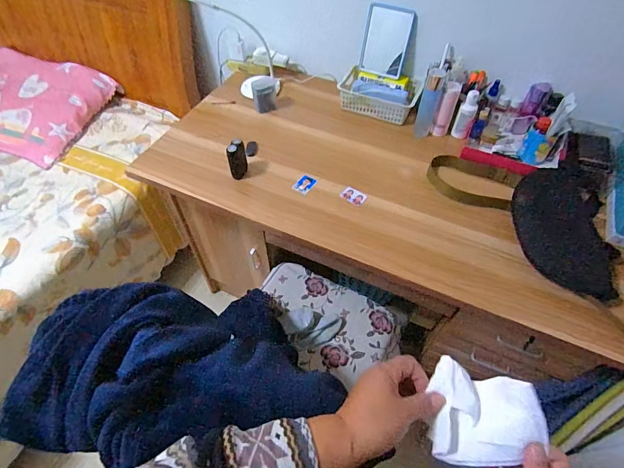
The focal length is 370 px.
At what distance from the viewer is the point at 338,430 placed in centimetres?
33.5

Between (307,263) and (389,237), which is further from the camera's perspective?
(307,263)

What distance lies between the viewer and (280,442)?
31.6 centimetres

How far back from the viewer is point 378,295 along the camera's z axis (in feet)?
3.51

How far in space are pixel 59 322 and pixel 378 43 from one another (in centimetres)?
98.5

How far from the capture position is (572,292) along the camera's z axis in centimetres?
70.9

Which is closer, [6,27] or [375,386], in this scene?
[375,386]

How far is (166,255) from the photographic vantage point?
1486mm

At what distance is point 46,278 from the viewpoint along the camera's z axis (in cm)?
106.1

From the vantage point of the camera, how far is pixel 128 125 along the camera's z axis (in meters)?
1.44

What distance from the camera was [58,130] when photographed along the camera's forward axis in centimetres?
135.6

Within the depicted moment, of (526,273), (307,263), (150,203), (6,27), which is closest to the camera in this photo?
(526,273)

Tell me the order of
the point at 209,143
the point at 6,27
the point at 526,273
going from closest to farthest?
the point at 526,273
the point at 209,143
the point at 6,27

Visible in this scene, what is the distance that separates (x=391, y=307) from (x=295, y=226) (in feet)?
1.25

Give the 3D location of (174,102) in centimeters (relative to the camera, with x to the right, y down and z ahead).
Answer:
(-49.7, -47.7, 134.3)

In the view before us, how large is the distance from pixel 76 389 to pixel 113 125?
128.1 centimetres

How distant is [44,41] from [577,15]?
1.90m

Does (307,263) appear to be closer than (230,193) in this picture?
No

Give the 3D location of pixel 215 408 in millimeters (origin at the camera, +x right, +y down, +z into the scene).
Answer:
(-136, 245, 518)

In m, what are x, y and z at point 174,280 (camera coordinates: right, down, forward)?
(-0.585, 0.200, 1.578)

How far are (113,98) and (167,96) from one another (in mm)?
304

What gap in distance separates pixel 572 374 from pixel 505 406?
0.63 metres

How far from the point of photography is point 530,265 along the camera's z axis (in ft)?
2.45
